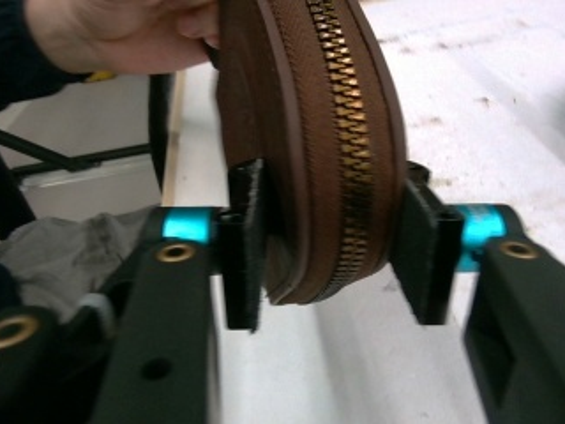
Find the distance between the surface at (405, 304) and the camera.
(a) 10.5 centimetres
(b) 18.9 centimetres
(b) 18.9 centimetres
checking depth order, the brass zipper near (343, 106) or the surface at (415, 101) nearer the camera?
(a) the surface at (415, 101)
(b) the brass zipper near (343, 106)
(b) the brass zipper near (343, 106)
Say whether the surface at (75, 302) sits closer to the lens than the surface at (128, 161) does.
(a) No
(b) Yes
(b) Yes
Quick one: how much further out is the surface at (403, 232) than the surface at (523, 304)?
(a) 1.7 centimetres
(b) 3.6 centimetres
(b) 3.6 centimetres
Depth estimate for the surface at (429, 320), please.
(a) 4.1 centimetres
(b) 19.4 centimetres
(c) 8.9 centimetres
(c) 8.9 centimetres
